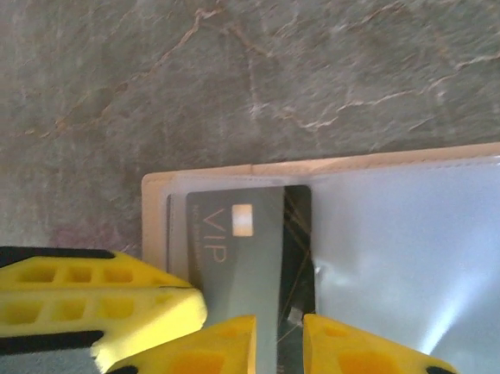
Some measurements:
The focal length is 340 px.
1. In gripper coordinates, how is the black VIP credit card near 235,226 offset from the fingertips (metres)? Number only. Use signs: + is right and down and forward.
-0.016, -0.013, 0.035
